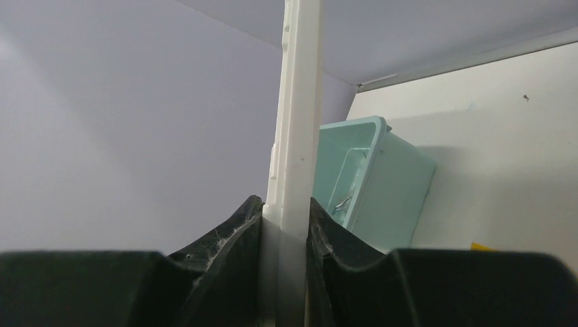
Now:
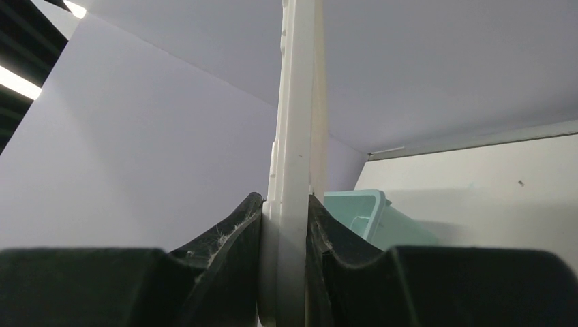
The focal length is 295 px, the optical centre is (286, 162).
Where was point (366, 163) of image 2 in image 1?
[356, 95]
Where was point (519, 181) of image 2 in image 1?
[524, 96]
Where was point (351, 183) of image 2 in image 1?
[342, 114]
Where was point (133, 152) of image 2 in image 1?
[108, 99]
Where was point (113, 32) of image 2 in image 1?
out of view
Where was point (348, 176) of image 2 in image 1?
[339, 108]
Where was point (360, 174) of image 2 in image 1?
[351, 106]
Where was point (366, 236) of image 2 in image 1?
[368, 164]
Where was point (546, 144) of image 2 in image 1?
[555, 53]
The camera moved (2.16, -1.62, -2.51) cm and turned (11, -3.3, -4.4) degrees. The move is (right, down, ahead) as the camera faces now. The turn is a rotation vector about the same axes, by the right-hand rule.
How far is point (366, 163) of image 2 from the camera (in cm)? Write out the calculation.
Same point in image 1: (356, 95)
Lens distortion: small
Corrected for the turn = (356, 95) rotated by (-11, 3.3, 4.4) degrees = (375, 158)
Disparity in x = 375 - 366 = 9 px, too small to triangulate
Estimated depth: about 92.8 cm
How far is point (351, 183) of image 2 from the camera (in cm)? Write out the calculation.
Same point in image 1: (342, 114)
Lens distortion: small
Corrected for the turn = (342, 114) rotated by (-11, 3.3, 4.4) degrees = (360, 176)
Disparity in x = 360 - 351 = 9 px, too small to triangulate
Estimated depth: about 95.2 cm
